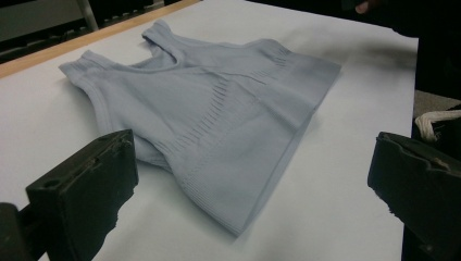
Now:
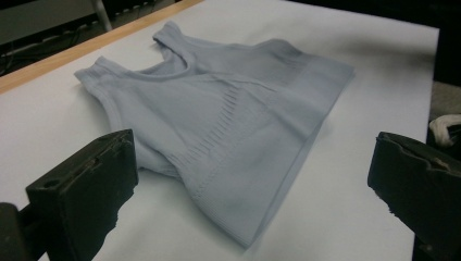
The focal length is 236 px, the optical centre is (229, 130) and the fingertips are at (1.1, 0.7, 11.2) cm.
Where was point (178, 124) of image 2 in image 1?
[167, 114]
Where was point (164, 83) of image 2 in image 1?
[153, 74]
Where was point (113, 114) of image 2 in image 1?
[99, 104]
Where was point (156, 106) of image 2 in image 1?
[144, 95]
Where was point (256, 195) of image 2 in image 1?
[247, 184]
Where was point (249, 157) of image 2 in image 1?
[239, 146]
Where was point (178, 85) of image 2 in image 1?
[168, 76]
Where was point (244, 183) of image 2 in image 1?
[234, 171]
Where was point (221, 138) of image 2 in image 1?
[210, 128]
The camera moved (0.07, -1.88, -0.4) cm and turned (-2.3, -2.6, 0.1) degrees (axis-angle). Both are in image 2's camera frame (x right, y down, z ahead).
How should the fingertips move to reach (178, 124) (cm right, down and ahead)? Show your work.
Match in image 1: (167, 114)
Lens distortion: small
Corrected for the turn = (167, 114) rotated by (2.3, 2.6, -0.1) degrees = (178, 105)
Disparity in y = 105 − 124 = -19 px
Pixels from centre = 105 − 130 = -25 px
Depth = (focal length × move down − pixels from centre × move ahead) ÷ disparity = (236 × (-1.88) − (-25) × (-0.4)) ÷ (-19) = (-443.68 − 10) ÷ (-19) = -453.68 ÷ (-19) = 23.9 cm
Right of the camera = (x − centre x) × depth ÷ focal length = (178 − 229) × 23.9 ÷ 236 = -5.2 cm
Down from the camera = (y − centre y) × depth ÷ focal length = (124 − 130) × 23.9 ÷ 236 = -0.6 cm
From the fingertips = (right, down, depth) − fingertips = (-5.2, -0.6, 23.9) − (1.1, 0.7, 11.2) = (-6.3, -1.3, 12.7) cm
Between the fingers? no
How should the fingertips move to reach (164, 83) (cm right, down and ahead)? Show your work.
Match in image 1: (153, 74)
Lens distortion: small
Corrected for the turn = (153, 74) rotated by (2.3, 2.6, -0.1) degrees = (164, 65)
Disparity in y = 65 − 83 = -18 px
Pixels from centre = 65 − 130 = -65 px
Depth = (focal length × move down − pixels from centre × move ahead) ÷ disparity = (236 × (-1.88) − (-65) × (-0.4)) ÷ (-18) = (-443.68 − 26) ÷ (-18) = -469.68 ÷ (-18) = 26.1 cm
Right of the camera = (x − centre x) × depth ÷ focal length = (164 − 229) × 26.1 ÷ 236 = -7.2 cm
Down from the camera = (y − centre y) × depth ÷ focal length = (83 − 130) × 26.1 ÷ 236 = -5.2 cm
From the fingertips = (right, down, depth) − fingertips = (-7.2, -5.2, 26.1) − (1.1, 0.7, 11.2) = (-8.3, -5.9, 14.9) cm
Between the fingers? no
